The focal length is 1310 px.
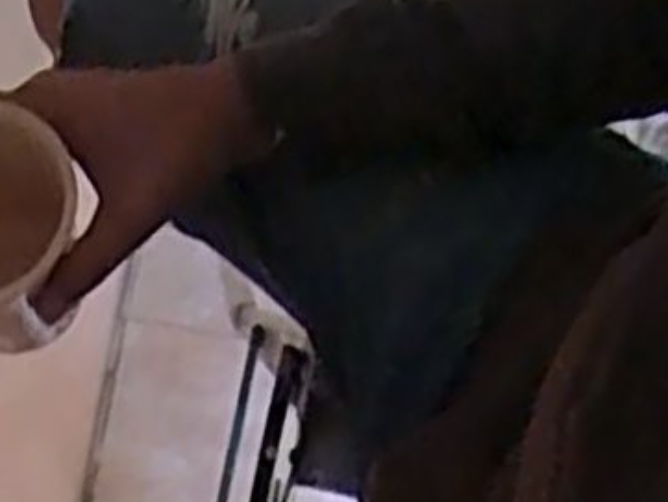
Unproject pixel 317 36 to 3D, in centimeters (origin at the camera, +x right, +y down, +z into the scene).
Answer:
(-0.7, -9.3, 56.0)

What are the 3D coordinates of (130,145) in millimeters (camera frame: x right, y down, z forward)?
(-85, -44, 540)

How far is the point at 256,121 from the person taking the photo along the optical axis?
55.3 centimetres

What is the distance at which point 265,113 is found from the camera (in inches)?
21.79

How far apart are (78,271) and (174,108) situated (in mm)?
80

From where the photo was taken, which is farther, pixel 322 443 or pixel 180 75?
pixel 322 443

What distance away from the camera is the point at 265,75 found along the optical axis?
0.556 metres

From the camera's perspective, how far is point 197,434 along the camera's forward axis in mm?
2506

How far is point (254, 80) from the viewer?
21.86 inches

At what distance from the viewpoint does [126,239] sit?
54.4 cm

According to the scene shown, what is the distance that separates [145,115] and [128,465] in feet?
6.406

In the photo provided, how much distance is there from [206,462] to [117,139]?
201.7 centimetres

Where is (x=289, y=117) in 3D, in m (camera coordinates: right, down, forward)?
(-0.019, -0.057, 0.553)

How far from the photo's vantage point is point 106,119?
53.8cm

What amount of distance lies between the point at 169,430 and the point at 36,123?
1.999 meters

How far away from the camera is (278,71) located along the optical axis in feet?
1.823

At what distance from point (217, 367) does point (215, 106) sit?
2004 millimetres

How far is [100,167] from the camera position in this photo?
0.536m

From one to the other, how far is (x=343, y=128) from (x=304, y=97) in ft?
0.070

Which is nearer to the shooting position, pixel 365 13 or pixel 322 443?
pixel 365 13
